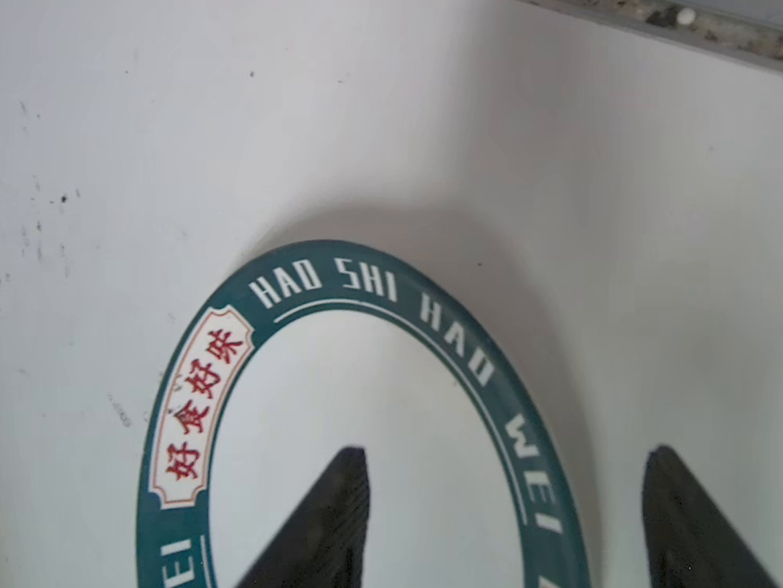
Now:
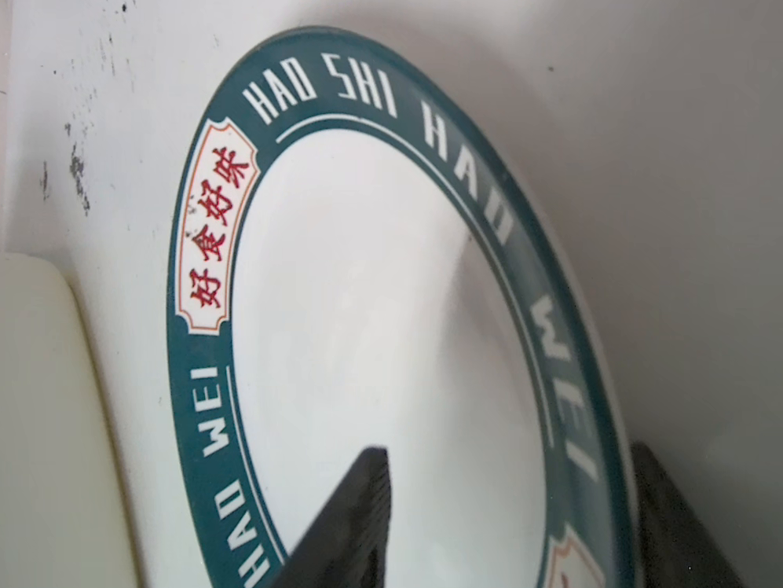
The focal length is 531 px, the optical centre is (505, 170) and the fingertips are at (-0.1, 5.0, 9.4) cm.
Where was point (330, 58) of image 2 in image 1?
[341, 261]
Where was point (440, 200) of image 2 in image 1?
[430, 358]
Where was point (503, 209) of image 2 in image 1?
[485, 361]
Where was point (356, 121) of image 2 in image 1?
[356, 304]
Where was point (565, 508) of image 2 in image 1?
[539, 566]
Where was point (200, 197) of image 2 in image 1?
[188, 375]
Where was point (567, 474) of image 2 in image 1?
[539, 539]
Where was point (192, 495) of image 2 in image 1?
out of view
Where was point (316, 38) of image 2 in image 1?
[330, 247]
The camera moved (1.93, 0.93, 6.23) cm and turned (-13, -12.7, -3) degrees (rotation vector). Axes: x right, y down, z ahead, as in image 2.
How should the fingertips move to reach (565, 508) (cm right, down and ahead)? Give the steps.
Same point in image 1: (539, 566)
Lens distortion: small, but non-square pixels can throw off triangulation
Depth ~ 9.2 cm
Right of the camera ~ 1.1 cm
Down from the camera ~ 5.5 cm
From the fingertips = (right, down, depth) - fingertips = (1.1, 5.5, 9.2) - (-0.1, 5.0, 9.4) = (1.2, 0.5, -0.2) cm
Would closing now pinch that exact spot? yes
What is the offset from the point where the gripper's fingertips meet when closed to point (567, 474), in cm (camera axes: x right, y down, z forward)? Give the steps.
Same point in image 1: (539, 539)
Lens distortion: small, but non-square pixels can throw off triangulation
Depth ~ 9.0 cm
Right of the camera ~ 1.0 cm
Down from the camera ~ 4.8 cm
From the fingertips = (right, down, depth) - fingertips = (1.0, 4.8, 9.0) - (-0.1, 5.0, 9.4) = (1.1, -0.2, -0.4) cm
Would closing now pinch that exact spot? yes
